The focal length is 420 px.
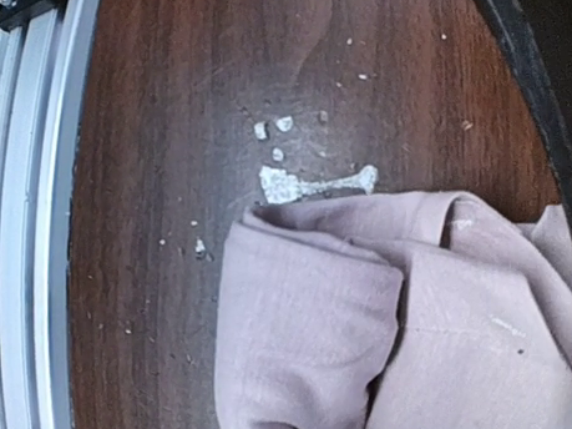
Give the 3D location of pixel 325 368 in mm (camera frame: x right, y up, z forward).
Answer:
(9, -32, 84)

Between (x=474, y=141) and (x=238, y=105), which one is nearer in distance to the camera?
(x=474, y=141)

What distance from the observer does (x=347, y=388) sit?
8.5 cm

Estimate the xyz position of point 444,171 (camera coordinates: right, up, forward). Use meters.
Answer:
(0.039, 0.010, 0.098)

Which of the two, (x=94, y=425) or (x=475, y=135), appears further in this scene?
(x=94, y=425)

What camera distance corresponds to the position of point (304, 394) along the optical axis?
0.083 metres

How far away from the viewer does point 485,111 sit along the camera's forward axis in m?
0.095

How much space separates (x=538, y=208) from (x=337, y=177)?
0.052m

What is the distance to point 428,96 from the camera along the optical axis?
10.1cm

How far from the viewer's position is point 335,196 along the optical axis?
108mm

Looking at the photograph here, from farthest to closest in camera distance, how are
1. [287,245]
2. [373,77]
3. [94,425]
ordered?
[94,425] → [373,77] → [287,245]

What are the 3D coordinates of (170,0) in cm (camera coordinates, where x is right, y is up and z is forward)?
(-4.1, 7.8, 13.6)

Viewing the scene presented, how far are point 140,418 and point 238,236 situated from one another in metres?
0.083

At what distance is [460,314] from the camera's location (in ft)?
0.268

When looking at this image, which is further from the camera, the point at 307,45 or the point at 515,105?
the point at 307,45

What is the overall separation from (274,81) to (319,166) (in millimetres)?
29

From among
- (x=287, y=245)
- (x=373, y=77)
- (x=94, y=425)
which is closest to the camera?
(x=287, y=245)

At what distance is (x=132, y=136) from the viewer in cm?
13.6

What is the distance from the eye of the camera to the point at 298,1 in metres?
0.116

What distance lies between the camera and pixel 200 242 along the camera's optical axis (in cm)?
12.2

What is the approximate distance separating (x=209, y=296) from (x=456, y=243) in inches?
2.75

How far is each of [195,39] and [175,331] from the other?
9.4 centimetres

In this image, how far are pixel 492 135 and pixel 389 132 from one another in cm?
2.6
